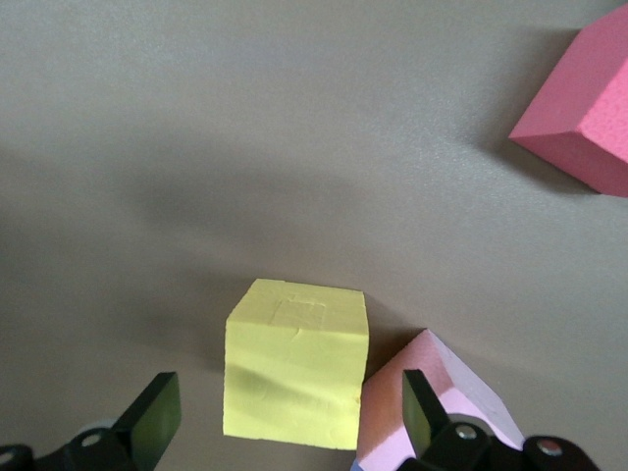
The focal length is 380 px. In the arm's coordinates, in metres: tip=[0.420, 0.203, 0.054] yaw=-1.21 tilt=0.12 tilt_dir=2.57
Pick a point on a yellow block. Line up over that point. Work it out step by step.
Yellow block: pixel (294, 364)
Spot straight below the gripper: (291, 375)
Offset right in the image ≈ 0.002 m
Offset up in the image ≈ 0.005 m
Image right, in the arm's axes = (cos(yaw), sin(yaw)) = (cos(-1.21), sin(-1.21)) = (0.353, -0.936)
Image up, in the arm's axes = (-sin(yaw), cos(yaw)) = (0.936, 0.353)
Move = offset right × image right + offset up × image up = 0.002 × (0.353, -0.936) + 0.005 × (0.936, 0.353) = (0.005, 0.000) m
Goal = tip + move = (0.420, 0.203) + (0.005, 0.000) = (0.425, 0.203) m
Length of the move = √(0.005² + 0.000²) = 0.005 m
Lined up already (within 0.02 m)? 0.005 < 0.02, so yes
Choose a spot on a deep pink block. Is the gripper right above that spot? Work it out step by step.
Deep pink block: pixel (584, 99)
Spot straight below the gripper: (291, 375)
Offset right in the image ≈ 0.113 m
Offset up in the image ≈ 0.111 m
Image right, in the arm's axes = (cos(yaw), sin(yaw)) = (cos(-1.21), sin(-1.21)) = (0.353, -0.936)
Image up, in the arm's axes = (-sin(yaw), cos(yaw)) = (0.936, 0.353)
Move = offset right × image right + offset up × image up = 0.113 × (0.353, -0.936) + 0.111 × (0.936, 0.353) = (0.144, -0.067) m
Goal = tip + move = (0.420, 0.203) + (0.144, -0.067) = (0.564, 0.136) m
Length of the move = √(0.144² + (-0.067)²) = 0.159 m
Lined up (within 0.02 m)? 0.159 ≥ 0.02, so no
